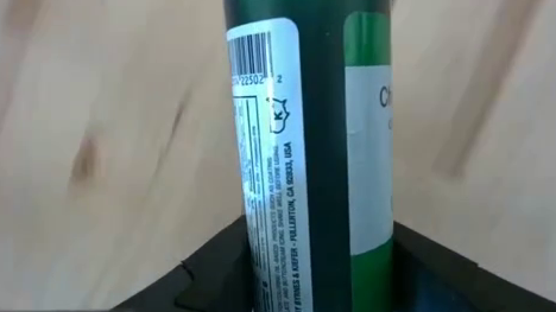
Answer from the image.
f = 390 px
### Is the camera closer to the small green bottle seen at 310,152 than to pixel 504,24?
Yes

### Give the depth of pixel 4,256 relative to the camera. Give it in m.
Close to 0.147m.

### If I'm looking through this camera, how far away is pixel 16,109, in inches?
Close to 5.6in.

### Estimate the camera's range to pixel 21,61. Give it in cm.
Looks like 14.2cm.

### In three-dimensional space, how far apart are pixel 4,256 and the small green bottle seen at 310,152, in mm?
Straight line: 141mm.

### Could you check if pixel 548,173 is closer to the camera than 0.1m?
No

